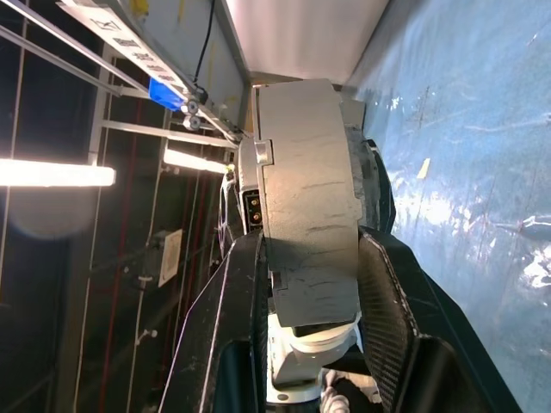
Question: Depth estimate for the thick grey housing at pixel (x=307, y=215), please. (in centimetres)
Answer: I'd say 9.1 cm.

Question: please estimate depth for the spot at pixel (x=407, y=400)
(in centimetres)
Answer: That's 6.4 cm.

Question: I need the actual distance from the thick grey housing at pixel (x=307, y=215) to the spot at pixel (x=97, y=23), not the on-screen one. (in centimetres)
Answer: Roughly 50.3 cm in a straight line.

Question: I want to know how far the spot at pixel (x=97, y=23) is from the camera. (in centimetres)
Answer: 45.1 cm, roughly.

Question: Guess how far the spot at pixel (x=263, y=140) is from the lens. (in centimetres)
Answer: The camera is 9.4 cm from the spot at pixel (x=263, y=140).

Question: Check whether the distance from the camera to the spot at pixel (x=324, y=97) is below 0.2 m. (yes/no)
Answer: Yes

